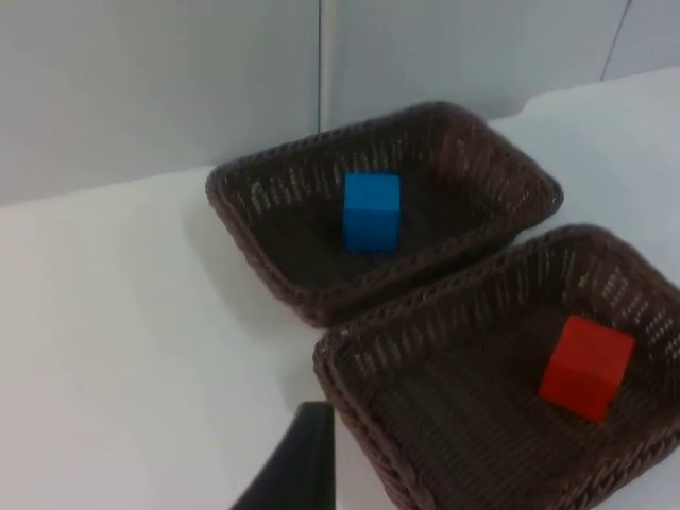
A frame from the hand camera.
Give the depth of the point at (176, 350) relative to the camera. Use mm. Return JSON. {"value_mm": 537}
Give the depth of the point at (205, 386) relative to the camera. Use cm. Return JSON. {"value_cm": 51.5}
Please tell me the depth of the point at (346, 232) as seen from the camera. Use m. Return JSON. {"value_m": 0.582}
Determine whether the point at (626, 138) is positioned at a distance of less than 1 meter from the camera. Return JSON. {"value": true}
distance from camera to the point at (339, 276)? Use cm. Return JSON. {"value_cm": 57.9}
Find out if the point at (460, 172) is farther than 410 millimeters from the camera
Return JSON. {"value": true}
